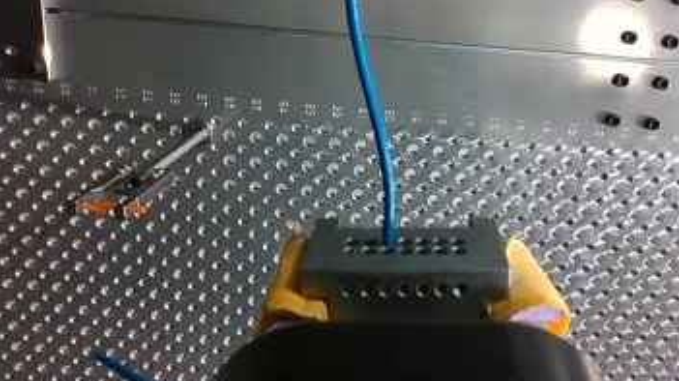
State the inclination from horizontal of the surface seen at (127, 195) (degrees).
88 deg
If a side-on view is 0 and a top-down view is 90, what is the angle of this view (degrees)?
70 deg
